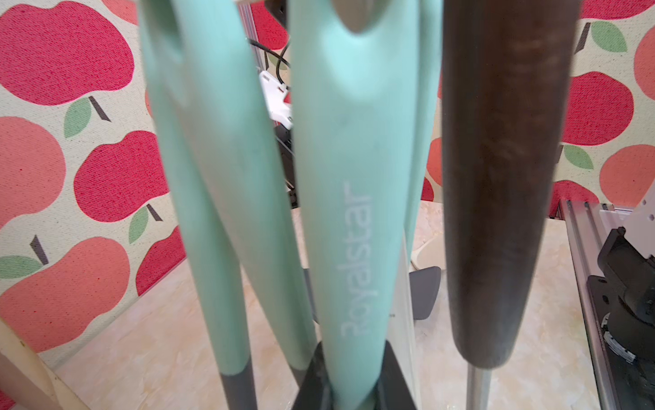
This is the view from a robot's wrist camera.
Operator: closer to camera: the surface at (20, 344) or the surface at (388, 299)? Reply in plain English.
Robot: Looks like the surface at (388, 299).
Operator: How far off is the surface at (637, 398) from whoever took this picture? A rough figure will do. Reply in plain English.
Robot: Maybe 31cm.
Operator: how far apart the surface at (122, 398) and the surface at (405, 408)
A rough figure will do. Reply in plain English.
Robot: Roughly 52cm.
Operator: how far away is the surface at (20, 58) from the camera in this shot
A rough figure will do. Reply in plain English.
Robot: Roughly 45cm from the viewpoint.
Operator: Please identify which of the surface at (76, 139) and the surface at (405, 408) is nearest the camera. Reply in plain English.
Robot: The surface at (405, 408), it seems.
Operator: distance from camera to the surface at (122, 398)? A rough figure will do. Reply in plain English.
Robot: It's 45cm away.
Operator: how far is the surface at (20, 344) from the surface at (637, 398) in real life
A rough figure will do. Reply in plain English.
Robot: Best guess: 63cm.
